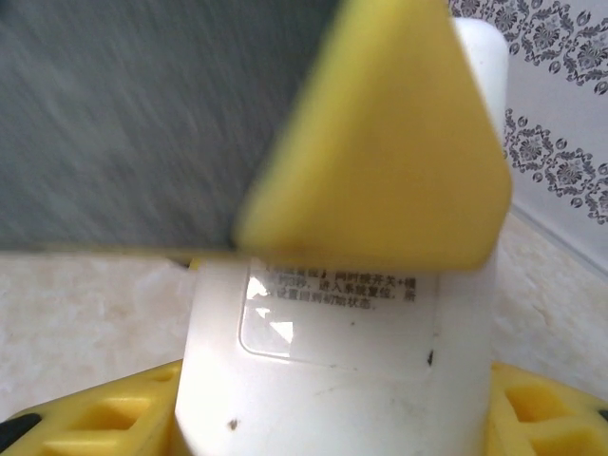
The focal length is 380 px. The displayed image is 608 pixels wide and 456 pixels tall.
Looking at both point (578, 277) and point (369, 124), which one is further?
point (578, 277)

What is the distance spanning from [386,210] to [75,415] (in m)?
0.064

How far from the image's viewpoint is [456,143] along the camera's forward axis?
38 millimetres

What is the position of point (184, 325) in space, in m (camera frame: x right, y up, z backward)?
(-0.120, -0.094, -0.374)

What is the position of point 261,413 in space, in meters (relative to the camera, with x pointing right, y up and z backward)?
(-0.007, -0.030, -0.061)

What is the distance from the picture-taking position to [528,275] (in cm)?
45.7

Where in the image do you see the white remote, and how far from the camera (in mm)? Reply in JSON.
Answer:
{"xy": [342, 370], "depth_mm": 60}

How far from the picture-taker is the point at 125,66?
3.0 centimetres

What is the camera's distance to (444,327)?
6.0 cm

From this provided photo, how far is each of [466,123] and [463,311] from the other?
3.4cm

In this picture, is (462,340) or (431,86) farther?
(462,340)

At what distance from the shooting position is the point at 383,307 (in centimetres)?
6.1

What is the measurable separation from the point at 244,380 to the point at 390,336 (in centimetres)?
2.5

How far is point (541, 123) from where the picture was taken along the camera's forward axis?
19.69 inches

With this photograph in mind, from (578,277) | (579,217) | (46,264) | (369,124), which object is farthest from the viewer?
(579,217)

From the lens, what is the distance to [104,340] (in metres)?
0.355

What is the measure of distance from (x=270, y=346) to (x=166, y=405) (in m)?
0.023

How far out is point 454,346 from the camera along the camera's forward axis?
60 mm
